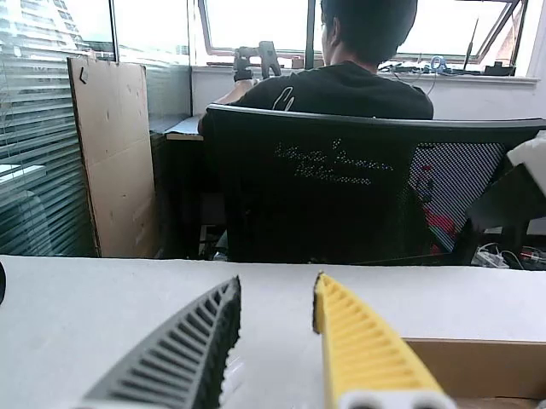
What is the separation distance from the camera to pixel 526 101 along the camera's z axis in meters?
2.247

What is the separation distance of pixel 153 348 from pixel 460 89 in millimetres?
2520

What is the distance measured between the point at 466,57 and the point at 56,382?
2664 mm

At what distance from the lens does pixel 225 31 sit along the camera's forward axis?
2350mm

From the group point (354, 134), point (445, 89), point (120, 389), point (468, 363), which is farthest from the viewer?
point (445, 89)

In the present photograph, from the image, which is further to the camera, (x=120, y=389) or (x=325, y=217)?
(x=325, y=217)

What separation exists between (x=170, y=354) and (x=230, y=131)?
0.517 metres

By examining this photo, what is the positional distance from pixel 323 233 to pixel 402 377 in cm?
57.2

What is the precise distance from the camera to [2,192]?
0.794 m

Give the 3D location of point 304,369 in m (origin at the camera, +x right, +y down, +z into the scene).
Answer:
(0.026, 0.137, 0.327)

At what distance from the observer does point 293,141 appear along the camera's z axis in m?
0.579

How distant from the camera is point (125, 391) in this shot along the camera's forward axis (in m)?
0.077

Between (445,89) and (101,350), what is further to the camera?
(445,89)

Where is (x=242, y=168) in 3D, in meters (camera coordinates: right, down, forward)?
(-0.050, -0.063, 0.616)

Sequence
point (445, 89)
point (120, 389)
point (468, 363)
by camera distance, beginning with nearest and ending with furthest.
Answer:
point (120, 389) → point (468, 363) → point (445, 89)

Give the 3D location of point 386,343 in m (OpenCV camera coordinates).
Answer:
(0.027, 0.033, 0.095)

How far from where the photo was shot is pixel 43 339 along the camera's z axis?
0.379m

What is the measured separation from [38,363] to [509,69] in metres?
2.743

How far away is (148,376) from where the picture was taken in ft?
0.266

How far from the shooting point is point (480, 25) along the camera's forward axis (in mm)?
2296

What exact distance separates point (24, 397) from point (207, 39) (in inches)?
93.53

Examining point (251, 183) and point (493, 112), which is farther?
point (493, 112)

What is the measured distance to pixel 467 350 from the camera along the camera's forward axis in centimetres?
30.3
